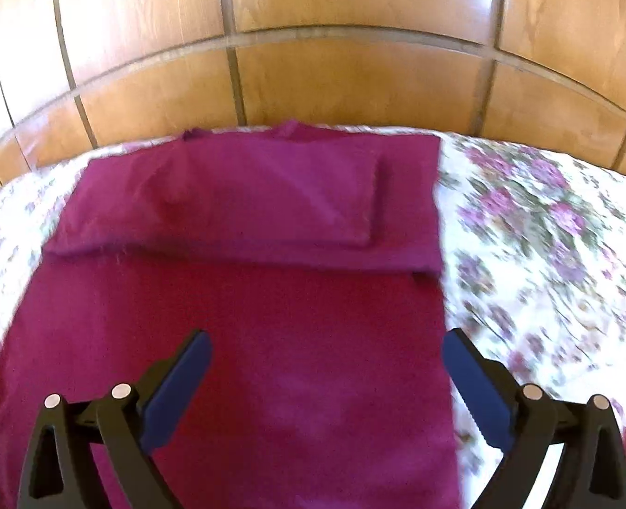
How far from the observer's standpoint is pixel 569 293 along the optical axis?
17.7cm

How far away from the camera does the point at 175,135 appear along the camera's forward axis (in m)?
0.454

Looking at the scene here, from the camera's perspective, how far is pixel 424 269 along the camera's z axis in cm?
17.9

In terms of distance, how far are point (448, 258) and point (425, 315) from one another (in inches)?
2.65

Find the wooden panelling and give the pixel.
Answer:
(349, 77)

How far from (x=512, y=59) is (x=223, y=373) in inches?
20.48

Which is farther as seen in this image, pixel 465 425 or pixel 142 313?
pixel 142 313

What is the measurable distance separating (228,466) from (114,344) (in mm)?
121

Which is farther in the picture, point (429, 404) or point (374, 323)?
point (374, 323)

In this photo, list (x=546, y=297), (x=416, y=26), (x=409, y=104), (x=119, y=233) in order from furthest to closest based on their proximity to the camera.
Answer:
(x=409, y=104), (x=416, y=26), (x=119, y=233), (x=546, y=297)

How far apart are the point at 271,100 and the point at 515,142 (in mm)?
422

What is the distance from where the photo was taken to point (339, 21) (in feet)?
0.959

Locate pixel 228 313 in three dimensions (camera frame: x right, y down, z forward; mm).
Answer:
(-56, 39, 181)

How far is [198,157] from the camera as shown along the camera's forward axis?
0.254m

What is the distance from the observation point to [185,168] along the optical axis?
0.250m

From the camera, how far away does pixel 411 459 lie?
0.114 metres

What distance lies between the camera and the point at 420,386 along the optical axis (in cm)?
13.9

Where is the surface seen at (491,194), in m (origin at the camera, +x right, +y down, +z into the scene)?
(0.190, -0.064, 0.258)
